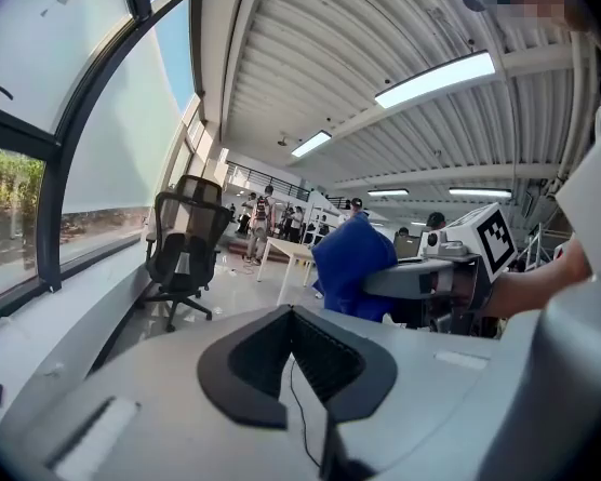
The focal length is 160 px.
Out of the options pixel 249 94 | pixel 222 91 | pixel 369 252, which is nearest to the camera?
pixel 369 252

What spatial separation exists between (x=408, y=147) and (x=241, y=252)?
13.760ft

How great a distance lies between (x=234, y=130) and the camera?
3.141 m

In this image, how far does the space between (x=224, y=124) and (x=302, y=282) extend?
361.1 centimetres

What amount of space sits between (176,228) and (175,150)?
1538 millimetres

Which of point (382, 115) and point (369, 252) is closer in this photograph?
point (369, 252)

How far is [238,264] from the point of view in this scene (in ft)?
10.207

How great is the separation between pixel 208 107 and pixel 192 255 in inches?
104.42

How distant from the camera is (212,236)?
1104mm

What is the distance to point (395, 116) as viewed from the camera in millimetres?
1742

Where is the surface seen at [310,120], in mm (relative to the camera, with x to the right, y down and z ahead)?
(208, -2045, 2379)

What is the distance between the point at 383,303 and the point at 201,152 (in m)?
3.489

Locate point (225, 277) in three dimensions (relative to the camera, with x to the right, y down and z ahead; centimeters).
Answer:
(-113.3, 57.5, 231.6)

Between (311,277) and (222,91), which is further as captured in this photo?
(311,277)

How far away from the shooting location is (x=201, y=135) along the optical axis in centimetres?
243.0

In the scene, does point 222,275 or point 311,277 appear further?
point 311,277

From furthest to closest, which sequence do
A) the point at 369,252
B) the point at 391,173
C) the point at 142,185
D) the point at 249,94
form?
the point at 391,173 > the point at 249,94 > the point at 142,185 > the point at 369,252

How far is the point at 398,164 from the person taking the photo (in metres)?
3.001

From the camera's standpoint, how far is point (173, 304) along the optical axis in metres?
1.087

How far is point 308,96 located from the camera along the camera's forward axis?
72.14 inches

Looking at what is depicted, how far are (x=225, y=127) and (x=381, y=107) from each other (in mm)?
2973

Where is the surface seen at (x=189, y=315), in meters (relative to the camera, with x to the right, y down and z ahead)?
(-0.977, 0.691, 1.221)

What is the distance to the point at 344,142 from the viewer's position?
9.219 ft
